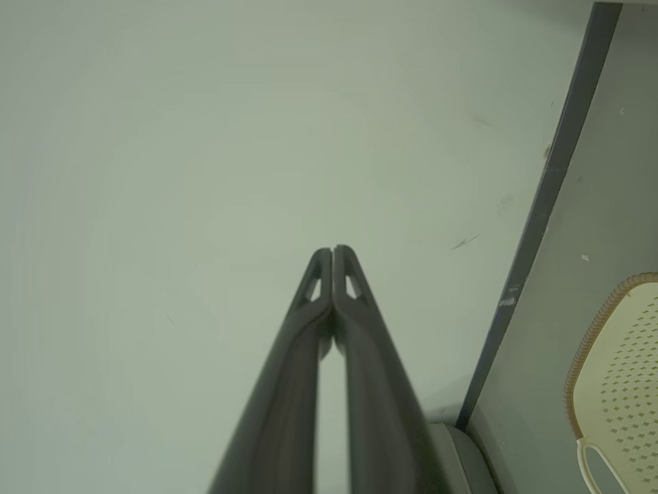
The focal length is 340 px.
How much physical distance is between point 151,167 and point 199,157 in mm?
62

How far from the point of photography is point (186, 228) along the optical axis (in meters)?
0.46

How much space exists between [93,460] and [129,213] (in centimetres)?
54.2

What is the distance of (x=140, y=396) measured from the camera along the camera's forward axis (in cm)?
59.1

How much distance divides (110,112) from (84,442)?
0.61m

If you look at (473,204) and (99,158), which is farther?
(473,204)

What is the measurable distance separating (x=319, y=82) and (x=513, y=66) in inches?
10.99

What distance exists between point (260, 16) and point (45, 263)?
0.43 m

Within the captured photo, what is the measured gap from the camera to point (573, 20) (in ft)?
1.53

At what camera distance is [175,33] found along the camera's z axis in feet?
1.24

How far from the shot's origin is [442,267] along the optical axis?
1.917 ft

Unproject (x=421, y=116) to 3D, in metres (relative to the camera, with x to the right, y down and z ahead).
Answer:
(0.126, -0.177, 0.463)

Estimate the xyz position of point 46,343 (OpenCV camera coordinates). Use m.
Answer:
(-0.438, 0.150, 0.501)

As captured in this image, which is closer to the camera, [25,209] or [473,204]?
[25,209]

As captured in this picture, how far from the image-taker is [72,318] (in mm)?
492

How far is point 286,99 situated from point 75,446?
73.4 centimetres

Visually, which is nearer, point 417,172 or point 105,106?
point 105,106

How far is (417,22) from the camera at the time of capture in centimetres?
43.1

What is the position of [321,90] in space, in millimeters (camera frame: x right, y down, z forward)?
(-9, -198, 427)

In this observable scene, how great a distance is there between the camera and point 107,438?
24.41 inches

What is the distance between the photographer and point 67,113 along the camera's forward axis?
1.256 ft
